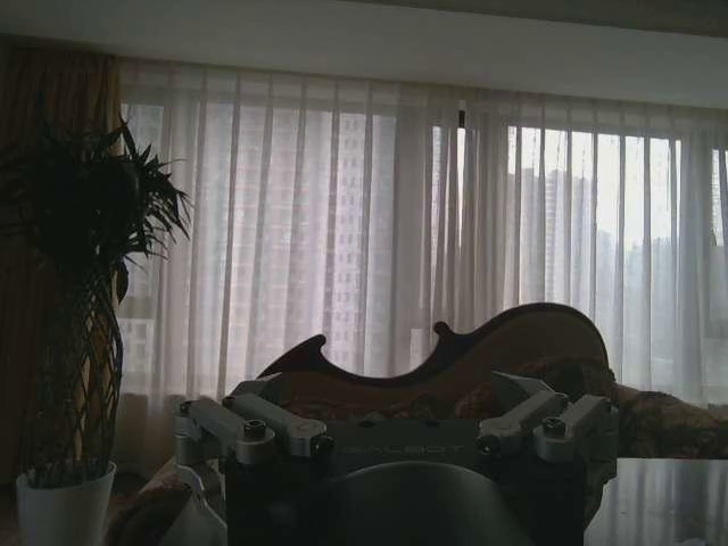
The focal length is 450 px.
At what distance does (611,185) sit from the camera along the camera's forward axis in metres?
2.789

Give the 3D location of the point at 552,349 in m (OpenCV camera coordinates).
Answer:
(0.829, 0.319, 1.983)

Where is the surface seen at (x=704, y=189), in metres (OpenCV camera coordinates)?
(2.179, -0.570, 2.853)

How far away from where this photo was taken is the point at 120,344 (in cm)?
182.1

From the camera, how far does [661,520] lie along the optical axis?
0.546m

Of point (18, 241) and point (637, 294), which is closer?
point (18, 241)

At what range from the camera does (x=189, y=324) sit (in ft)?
8.190

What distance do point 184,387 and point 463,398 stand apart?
1.556 meters

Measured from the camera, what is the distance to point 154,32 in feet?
6.779

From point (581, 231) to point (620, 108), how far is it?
0.835 m

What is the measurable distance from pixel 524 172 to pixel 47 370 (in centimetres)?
262.9

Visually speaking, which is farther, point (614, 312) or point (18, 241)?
point (614, 312)

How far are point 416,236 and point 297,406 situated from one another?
1.314 metres

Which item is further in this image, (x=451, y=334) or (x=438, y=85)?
(x=438, y=85)

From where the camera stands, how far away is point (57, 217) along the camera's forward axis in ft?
5.483

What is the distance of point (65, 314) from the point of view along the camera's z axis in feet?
5.640

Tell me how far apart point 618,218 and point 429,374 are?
1710 millimetres

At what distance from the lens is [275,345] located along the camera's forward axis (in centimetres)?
253.0

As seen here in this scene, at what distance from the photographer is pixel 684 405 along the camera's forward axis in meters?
1.619

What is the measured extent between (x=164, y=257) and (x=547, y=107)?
244.3cm

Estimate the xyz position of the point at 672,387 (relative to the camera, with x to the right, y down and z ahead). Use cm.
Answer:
(189.6, 67.5, 273.9)
